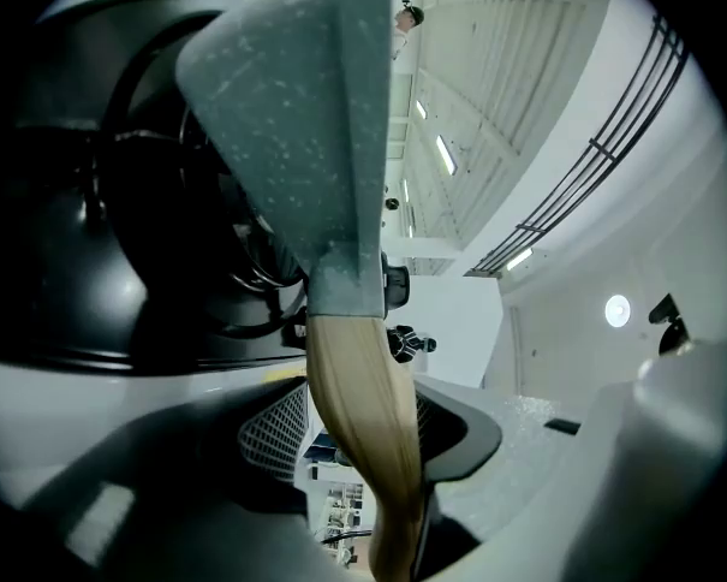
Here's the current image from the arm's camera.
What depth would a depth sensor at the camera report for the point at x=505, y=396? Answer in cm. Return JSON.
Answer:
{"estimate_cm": 504}
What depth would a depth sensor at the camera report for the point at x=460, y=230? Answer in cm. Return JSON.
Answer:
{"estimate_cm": 310}
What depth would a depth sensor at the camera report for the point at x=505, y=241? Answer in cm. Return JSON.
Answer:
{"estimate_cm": 253}
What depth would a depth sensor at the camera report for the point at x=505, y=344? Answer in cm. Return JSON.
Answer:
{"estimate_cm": 560}
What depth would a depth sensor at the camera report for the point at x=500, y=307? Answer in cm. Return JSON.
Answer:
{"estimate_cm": 338}
